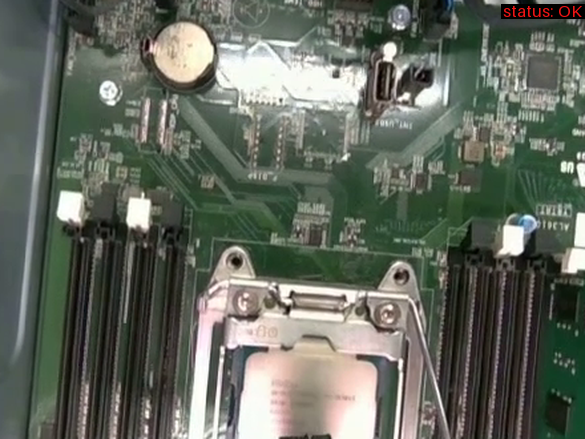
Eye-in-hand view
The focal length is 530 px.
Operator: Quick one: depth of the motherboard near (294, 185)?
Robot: 17.8 cm
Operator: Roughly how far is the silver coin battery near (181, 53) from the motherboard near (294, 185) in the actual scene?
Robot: 5.6 cm
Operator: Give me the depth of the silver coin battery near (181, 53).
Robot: 17.2 cm
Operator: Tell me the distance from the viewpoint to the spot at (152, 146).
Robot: 17.6 cm
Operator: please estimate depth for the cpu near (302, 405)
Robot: 16.6 cm
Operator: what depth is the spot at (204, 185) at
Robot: 17.6 cm
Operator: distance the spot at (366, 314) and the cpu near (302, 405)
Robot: 3.5 cm
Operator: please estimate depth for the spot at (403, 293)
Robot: 17.5 cm
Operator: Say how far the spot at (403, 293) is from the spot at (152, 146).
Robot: 9.6 cm
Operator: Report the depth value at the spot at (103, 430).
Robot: 16.7 cm
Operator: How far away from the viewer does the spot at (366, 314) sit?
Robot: 17.1 cm
